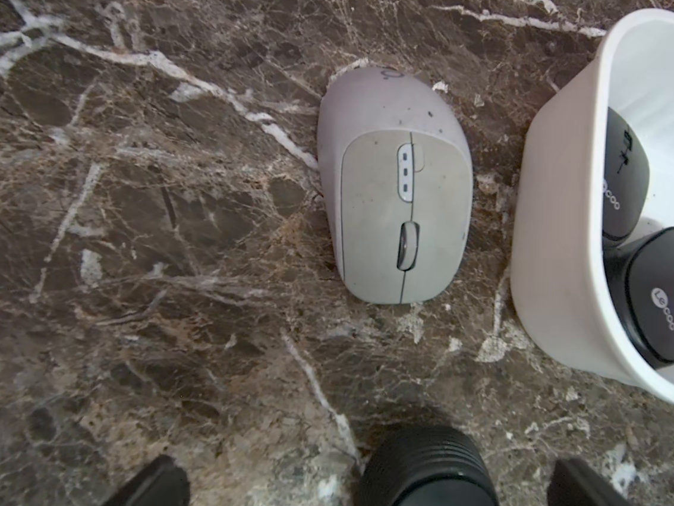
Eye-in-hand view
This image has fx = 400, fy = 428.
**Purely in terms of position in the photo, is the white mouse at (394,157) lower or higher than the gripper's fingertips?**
higher

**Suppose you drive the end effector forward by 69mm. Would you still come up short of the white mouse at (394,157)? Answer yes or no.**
yes

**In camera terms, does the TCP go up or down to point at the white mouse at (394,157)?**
up

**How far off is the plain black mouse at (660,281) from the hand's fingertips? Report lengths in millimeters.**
about 185mm

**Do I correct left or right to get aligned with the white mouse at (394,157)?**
right

